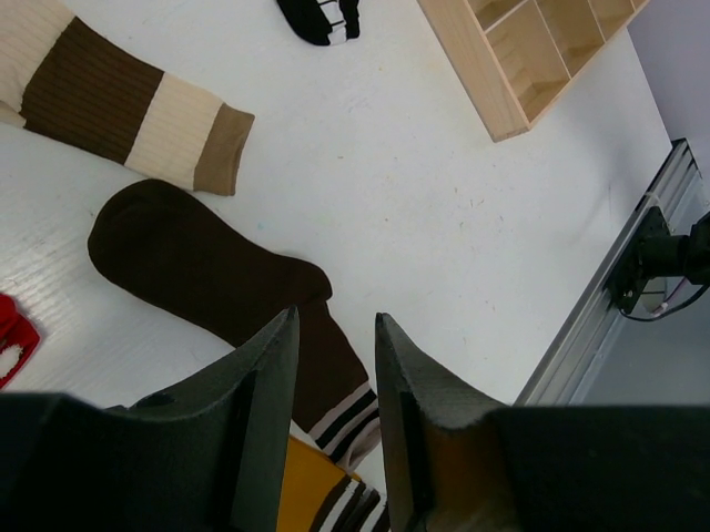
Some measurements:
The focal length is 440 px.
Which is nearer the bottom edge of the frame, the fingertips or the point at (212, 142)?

The fingertips are nearer the bottom of the frame than the point at (212, 142).

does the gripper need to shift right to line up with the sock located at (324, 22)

no

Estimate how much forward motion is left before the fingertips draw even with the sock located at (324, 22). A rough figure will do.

About 34 centimeters along the axis.

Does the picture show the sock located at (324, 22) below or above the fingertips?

In the picture, the sock located at (324, 22) is above the fingertips.

